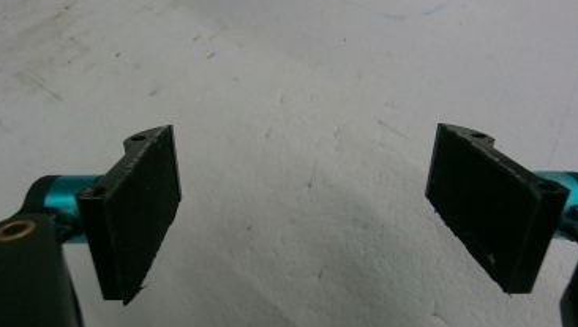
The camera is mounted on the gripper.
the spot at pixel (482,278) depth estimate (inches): 4.5
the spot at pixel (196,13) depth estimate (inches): 6.9
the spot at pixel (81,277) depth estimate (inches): 4.2
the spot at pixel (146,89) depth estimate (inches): 5.8
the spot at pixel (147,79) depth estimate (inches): 6.0
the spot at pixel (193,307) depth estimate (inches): 4.1
